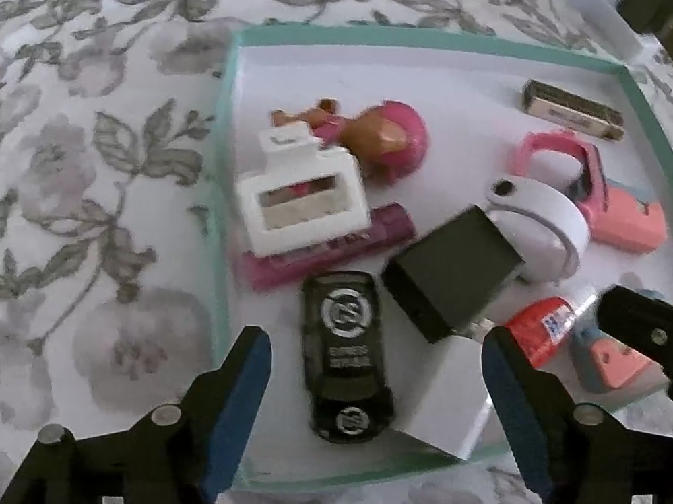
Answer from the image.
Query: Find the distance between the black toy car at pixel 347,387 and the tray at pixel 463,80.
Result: I get 20.9 cm.
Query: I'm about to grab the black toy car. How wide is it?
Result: Close to 3.1 cm.
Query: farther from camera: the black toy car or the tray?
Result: The tray is the farther one.
